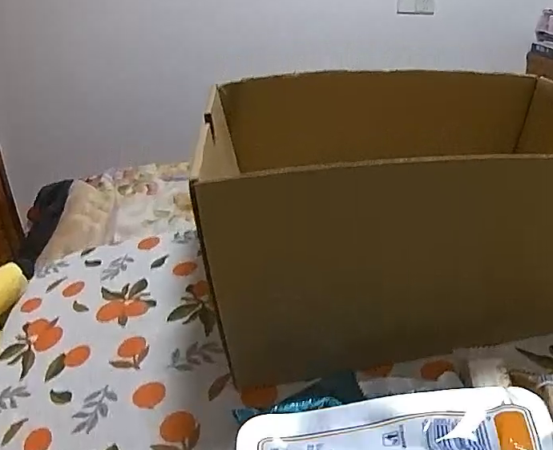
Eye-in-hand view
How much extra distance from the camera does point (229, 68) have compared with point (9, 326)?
around 66.8 inches
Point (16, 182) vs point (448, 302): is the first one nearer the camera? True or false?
false
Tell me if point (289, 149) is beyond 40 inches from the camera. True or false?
false
